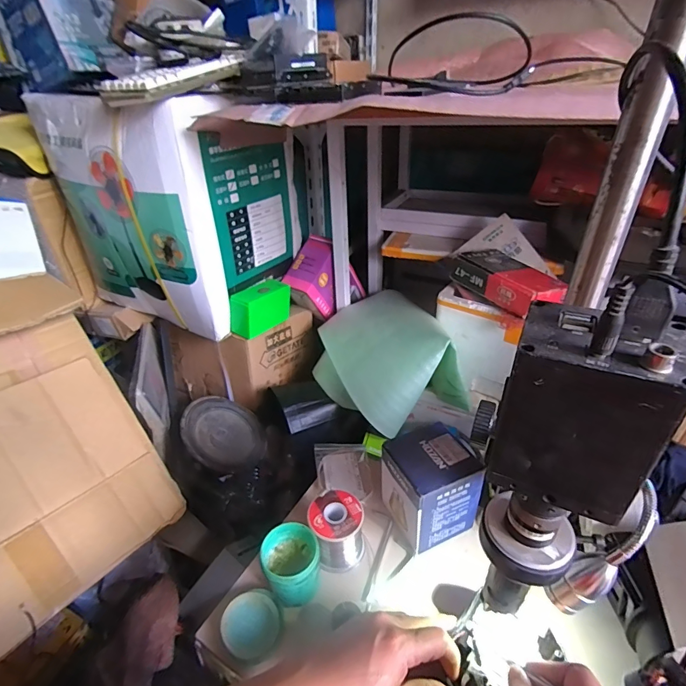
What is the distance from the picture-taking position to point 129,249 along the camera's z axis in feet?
2.859

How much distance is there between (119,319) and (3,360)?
0.431 metres

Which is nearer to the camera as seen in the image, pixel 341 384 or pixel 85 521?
pixel 85 521

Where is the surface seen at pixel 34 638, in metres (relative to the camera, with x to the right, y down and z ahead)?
(-0.504, 0.482, 0.630)

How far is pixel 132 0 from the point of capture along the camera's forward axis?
83.1 centimetres

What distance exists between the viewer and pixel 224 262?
0.868 m

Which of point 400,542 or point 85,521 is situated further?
point 85,521

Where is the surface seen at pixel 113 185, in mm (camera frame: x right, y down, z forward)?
(-455, -312, 782)

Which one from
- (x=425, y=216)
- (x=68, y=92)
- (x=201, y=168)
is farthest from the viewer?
(x=425, y=216)

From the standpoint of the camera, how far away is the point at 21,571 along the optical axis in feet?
1.736

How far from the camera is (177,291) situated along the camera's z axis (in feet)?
2.970

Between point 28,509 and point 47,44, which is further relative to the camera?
point 47,44

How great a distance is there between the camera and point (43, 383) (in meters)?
0.638

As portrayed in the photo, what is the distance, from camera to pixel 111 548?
23.79 inches

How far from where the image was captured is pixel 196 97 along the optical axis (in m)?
0.697

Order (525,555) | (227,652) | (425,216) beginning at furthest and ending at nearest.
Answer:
1. (425,216)
2. (227,652)
3. (525,555)

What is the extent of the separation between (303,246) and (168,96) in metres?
0.470

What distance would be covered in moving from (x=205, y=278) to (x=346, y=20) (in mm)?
939

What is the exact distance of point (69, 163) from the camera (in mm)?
832

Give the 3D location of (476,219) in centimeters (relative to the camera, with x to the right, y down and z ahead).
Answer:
(34.8, -32.4, 106.7)

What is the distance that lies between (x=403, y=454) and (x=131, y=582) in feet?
2.278

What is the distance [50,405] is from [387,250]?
0.826 m

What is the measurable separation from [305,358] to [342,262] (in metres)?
0.292
